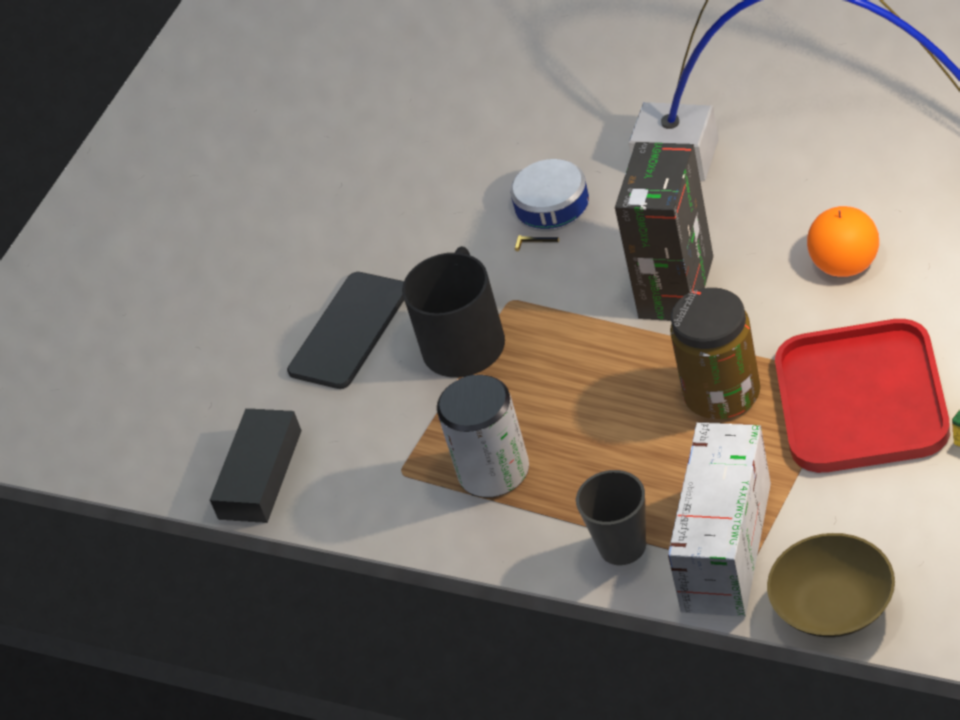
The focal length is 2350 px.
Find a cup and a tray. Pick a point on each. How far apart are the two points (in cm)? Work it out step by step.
Cup: pixel (614, 515), depth ≈ 228.3 cm
Tray: pixel (861, 395), depth ≈ 234.8 cm
Offset in the image plane ≈ 27.6 cm
Depth offset = 234.8 - 228.3 = 6.5 cm
Distance = √(offset in the image plane² + depth offset²) = √(27.6² + 6.5²) = 28.4 cm
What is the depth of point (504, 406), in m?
2.289
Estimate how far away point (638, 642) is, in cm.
333.2
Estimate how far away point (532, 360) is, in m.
2.475
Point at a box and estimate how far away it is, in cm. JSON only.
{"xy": [663, 227], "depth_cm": 237.1}
